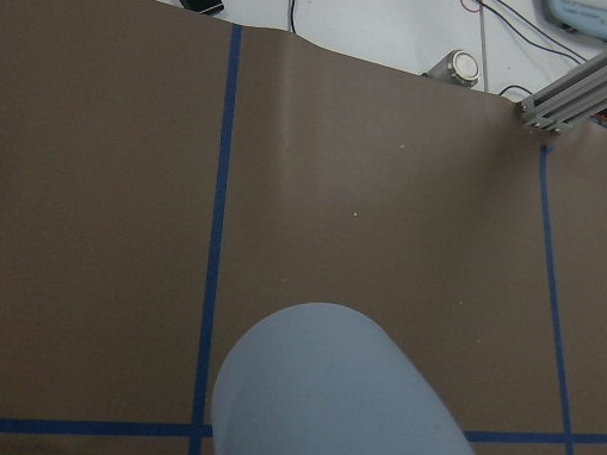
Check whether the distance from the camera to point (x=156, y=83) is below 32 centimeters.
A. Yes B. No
B. No
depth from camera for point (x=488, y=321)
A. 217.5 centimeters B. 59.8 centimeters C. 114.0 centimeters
B. 59.8 centimeters
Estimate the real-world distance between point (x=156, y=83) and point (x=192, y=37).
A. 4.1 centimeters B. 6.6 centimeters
B. 6.6 centimeters
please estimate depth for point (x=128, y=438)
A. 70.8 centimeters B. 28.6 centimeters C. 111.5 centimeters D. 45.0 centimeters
D. 45.0 centimeters
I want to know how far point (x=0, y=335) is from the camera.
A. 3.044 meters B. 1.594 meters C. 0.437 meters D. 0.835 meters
C. 0.437 meters
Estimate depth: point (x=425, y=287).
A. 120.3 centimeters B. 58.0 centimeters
B. 58.0 centimeters
